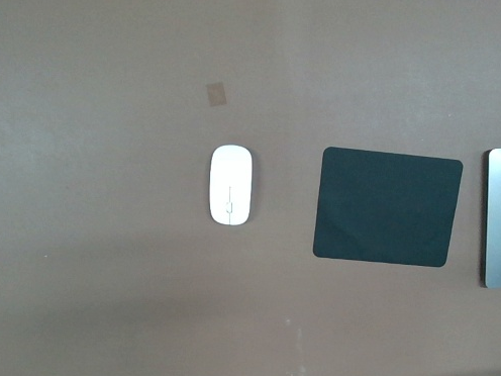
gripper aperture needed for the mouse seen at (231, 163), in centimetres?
5.8 cm.

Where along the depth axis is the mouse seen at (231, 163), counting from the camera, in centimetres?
55.5 cm.

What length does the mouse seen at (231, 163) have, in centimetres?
11.3 cm.

